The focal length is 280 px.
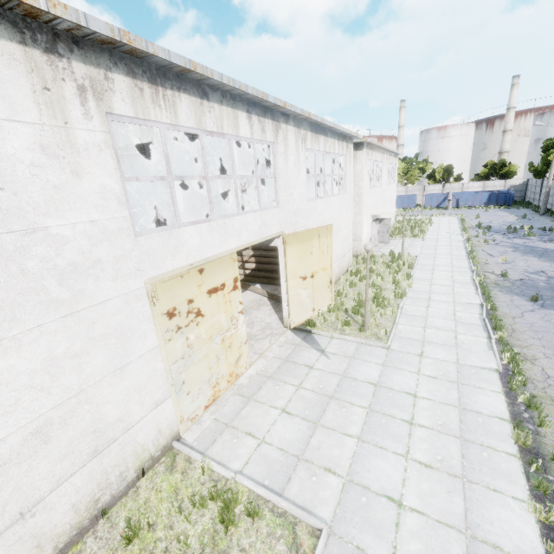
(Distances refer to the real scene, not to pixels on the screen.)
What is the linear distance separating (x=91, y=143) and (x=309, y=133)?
8873 millimetres

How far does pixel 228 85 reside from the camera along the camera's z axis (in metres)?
6.47

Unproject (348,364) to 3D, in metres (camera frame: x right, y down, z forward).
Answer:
(2.30, 2.83, 8.92)

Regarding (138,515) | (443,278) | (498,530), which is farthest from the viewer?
(443,278)

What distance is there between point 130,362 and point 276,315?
768cm

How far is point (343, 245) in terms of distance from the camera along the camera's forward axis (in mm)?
16656

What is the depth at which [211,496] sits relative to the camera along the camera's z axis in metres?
5.26

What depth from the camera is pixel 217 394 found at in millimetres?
7695

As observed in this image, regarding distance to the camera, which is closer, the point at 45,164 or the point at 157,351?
the point at 45,164

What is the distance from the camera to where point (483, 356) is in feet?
28.6

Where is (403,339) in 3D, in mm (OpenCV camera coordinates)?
(4600, 2276, 10047)

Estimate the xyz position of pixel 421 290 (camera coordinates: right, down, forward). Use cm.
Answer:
(744, 69, 1421)

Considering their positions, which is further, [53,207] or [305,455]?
[305,455]

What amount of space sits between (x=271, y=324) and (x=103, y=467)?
7.44 metres

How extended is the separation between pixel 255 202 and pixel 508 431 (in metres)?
18.6

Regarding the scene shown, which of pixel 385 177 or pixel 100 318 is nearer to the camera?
pixel 100 318

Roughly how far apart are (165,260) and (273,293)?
31.6 ft

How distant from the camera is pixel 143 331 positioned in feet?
18.2

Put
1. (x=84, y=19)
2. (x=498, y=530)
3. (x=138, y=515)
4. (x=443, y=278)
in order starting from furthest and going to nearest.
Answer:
(x=443, y=278) > (x=138, y=515) > (x=498, y=530) > (x=84, y=19)

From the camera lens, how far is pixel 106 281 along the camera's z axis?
4836 mm

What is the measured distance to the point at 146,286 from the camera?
5488 mm

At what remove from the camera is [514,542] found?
14.4ft

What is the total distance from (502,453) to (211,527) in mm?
5964
